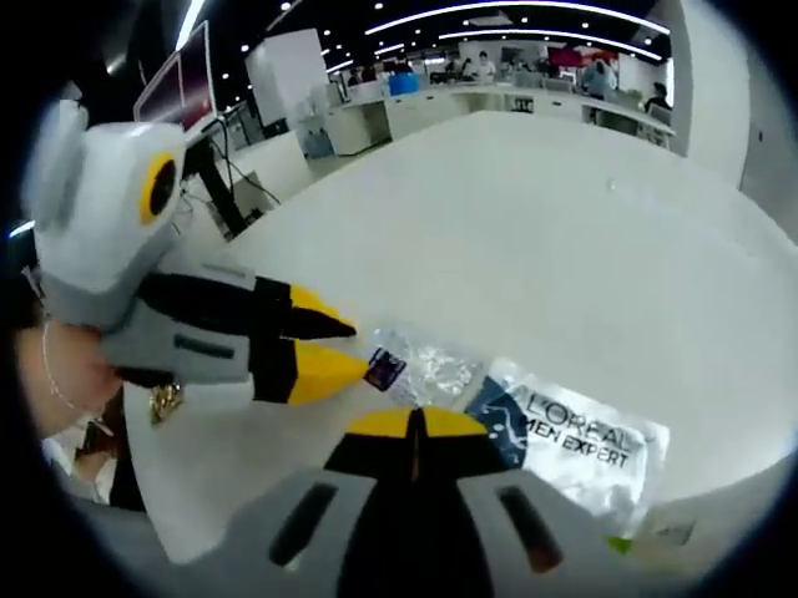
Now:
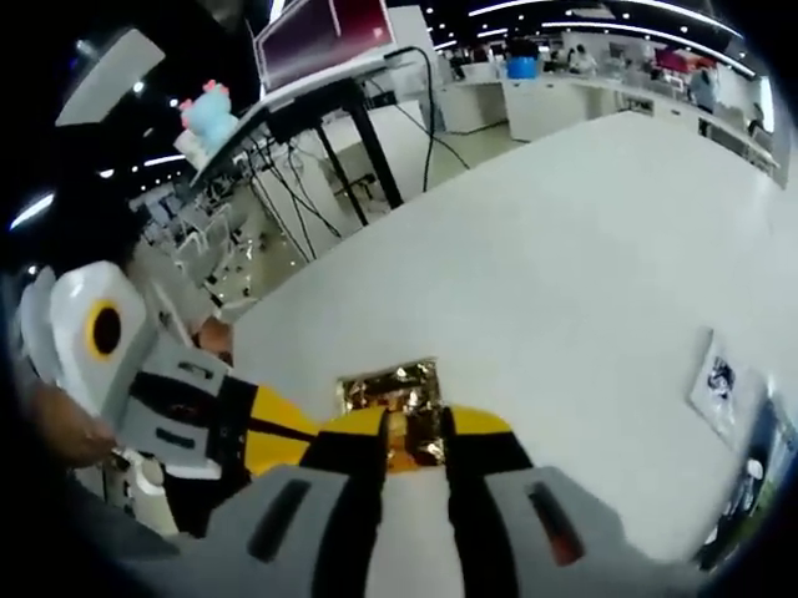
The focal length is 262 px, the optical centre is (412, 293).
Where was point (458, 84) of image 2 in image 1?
[344, 106]
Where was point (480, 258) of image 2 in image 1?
hidden
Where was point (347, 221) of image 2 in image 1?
hidden
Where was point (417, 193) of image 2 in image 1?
hidden
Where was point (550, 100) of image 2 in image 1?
[431, 111]
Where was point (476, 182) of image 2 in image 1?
[265, 224]
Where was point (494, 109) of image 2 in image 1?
[380, 126]
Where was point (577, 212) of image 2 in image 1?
[315, 235]
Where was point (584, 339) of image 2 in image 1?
hidden
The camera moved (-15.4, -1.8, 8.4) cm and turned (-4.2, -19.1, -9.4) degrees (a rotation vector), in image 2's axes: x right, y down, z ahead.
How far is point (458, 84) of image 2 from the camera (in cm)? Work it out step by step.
Match in image 1: (344, 106)
Lens distortion: too large to triangulate
Depth by eye ≈ 250.0 cm
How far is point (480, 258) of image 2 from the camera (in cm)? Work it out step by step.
Match in image 1: hidden, so can't triangulate
Depth by eye ≈ 19.6 cm
